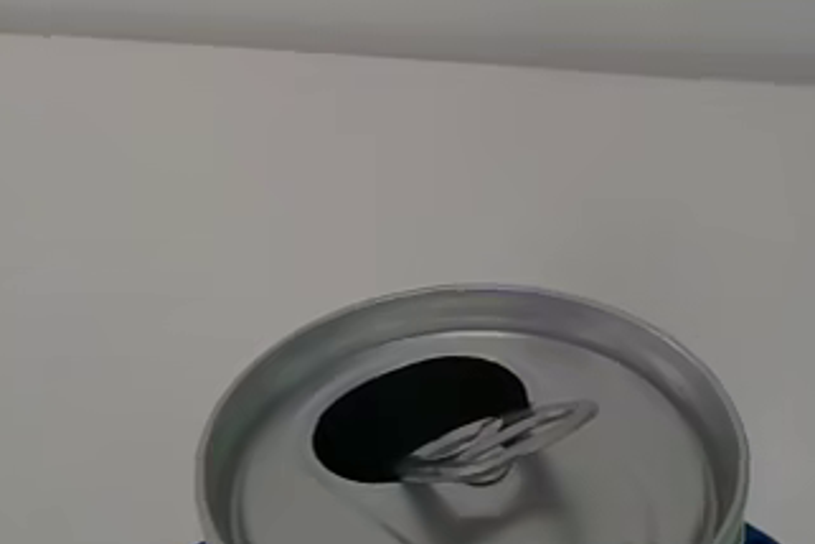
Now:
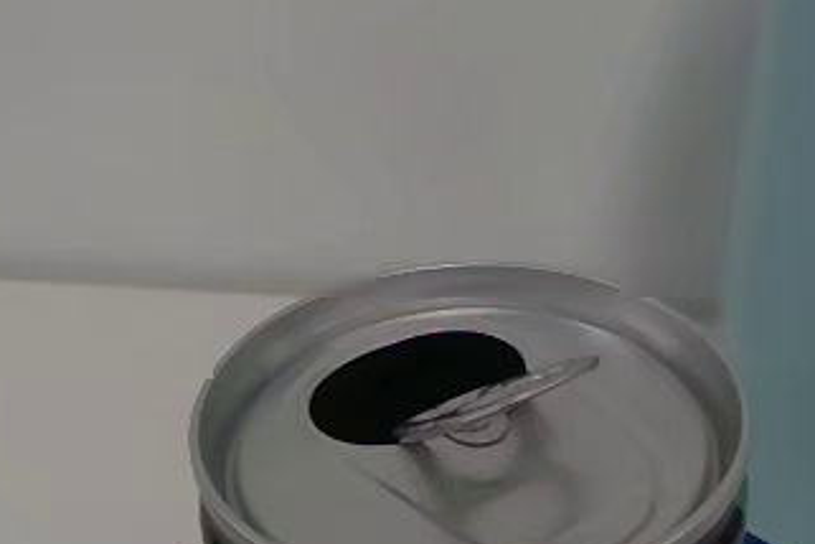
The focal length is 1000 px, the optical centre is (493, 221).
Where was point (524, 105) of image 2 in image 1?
out of view
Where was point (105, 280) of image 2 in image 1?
[232, 25]
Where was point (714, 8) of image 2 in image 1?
out of view
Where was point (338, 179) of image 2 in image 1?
out of view
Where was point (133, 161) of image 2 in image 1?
out of view
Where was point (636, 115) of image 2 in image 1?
out of view
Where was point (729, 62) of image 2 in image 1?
out of view
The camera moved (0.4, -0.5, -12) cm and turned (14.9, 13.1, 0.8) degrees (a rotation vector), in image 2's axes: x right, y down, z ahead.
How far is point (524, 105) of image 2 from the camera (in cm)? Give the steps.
In image 1: out of view, so can't triangulate
Depth by eye ~ 39.1 cm
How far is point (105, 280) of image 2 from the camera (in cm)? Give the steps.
In image 1: (232, 25)
Lens distortion: small
Corrected for the turn = (232, 25) rotated by (-14.9, -13.1, -0.8) degrees = (-28, 289)
Disparity in x = -28 - 105 = -133 px
Pixels from centre = -28 - 493 = -521 px
Depth = (focal length * move right - pixels from centre * move ahead) / disparity = (1000 * 0.4 - (-521) * (-12)) / (-133) = (400 - 6252) / (-133) = -5852 / (-133) = 44.0 cm
